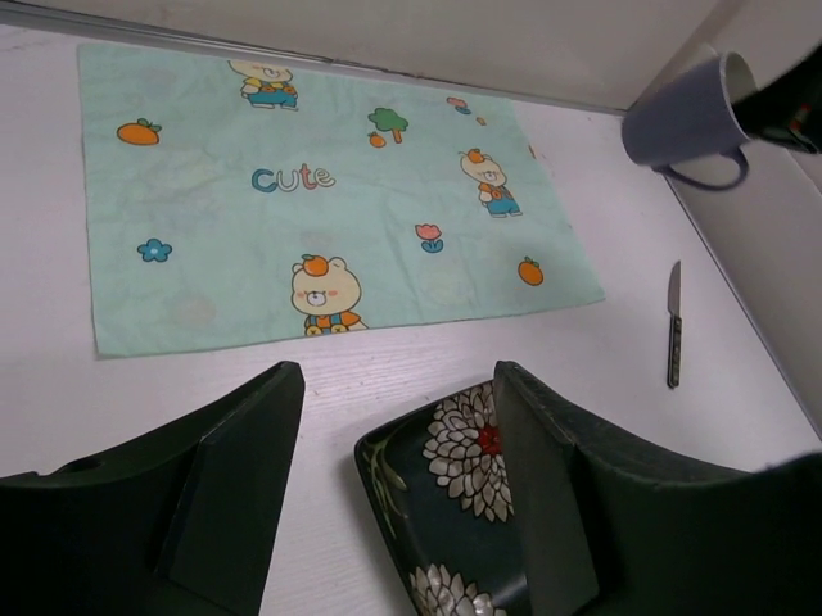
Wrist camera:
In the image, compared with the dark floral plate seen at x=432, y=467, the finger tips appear higher.
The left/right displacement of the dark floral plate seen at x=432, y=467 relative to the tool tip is 0.8 inches right.
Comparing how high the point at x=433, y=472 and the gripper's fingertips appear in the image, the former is lower.
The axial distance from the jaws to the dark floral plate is 3.6 inches.
